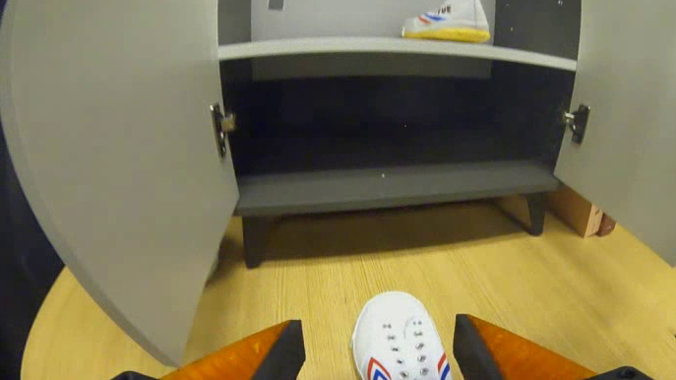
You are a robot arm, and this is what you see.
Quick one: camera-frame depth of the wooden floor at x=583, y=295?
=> ~0.323 m
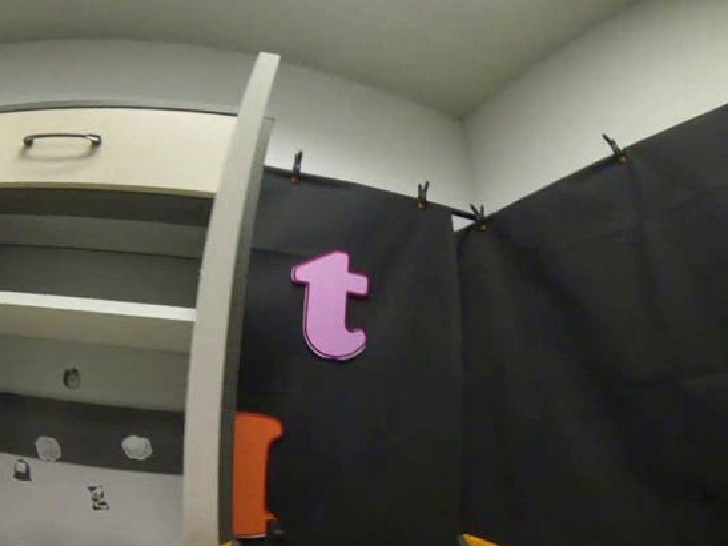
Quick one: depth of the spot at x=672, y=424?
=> ~0.532 m
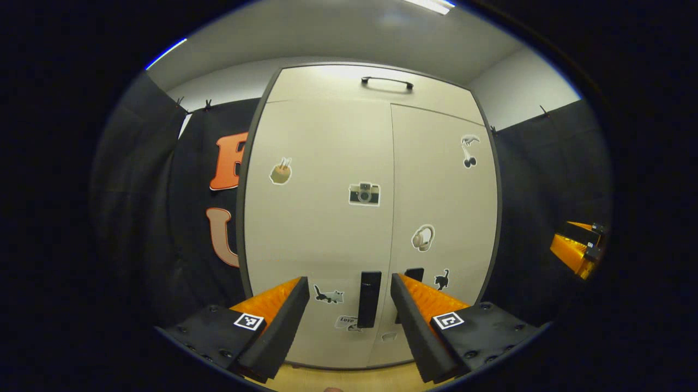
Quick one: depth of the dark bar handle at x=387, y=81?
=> ~0.382 m
